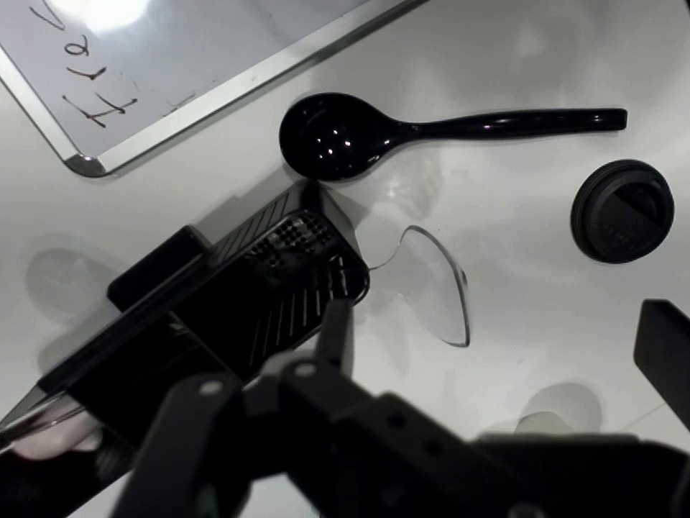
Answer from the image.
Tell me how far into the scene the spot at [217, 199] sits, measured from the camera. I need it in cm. 37.7
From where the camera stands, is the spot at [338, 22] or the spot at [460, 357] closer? spot at [338, 22]
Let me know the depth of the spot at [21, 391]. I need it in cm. 41.1
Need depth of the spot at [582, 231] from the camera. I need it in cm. 38.6
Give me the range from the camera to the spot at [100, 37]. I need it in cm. 34.4
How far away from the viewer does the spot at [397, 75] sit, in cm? 35.7
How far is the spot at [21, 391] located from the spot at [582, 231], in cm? 43.3
